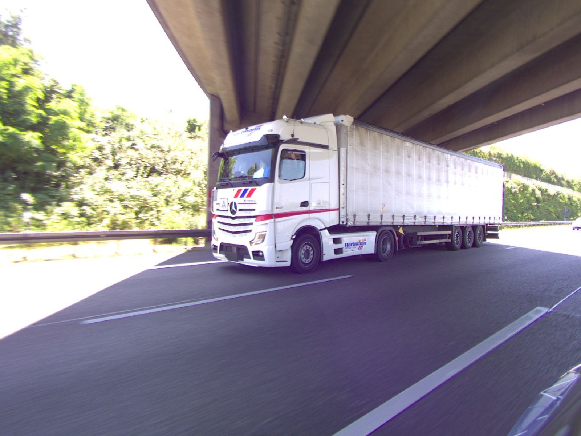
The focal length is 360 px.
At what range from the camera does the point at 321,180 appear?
9303 millimetres

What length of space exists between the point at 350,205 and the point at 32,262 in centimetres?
890

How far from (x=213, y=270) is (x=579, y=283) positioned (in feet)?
26.6

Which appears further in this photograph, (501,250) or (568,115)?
(501,250)

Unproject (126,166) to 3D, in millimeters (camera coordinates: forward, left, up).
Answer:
(18980, 8962, 2712)

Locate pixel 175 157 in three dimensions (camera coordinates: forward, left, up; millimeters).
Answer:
(21727, 7086, 3562)

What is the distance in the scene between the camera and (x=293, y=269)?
9301 mm

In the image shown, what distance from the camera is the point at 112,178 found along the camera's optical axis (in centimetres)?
1765

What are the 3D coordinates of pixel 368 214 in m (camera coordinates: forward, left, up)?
(10.70, -2.24, 0.08)

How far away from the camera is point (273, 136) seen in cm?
879

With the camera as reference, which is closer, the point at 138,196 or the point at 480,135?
the point at 138,196

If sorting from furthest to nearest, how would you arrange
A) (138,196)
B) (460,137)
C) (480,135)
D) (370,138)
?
1. (460,137)
2. (480,135)
3. (138,196)
4. (370,138)

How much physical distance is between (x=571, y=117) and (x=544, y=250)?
503cm

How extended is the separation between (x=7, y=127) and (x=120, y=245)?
628cm

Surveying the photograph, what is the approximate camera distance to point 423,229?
1453 cm

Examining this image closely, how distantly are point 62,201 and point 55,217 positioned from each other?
862 millimetres

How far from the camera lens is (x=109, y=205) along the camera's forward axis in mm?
15531

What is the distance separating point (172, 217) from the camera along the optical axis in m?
15.6

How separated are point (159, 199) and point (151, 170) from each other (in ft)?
11.3

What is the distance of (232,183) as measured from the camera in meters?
9.52

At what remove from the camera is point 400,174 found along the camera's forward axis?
12.0 m

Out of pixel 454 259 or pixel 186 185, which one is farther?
pixel 186 185

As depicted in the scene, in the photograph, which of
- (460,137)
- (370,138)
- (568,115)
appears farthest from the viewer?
(460,137)
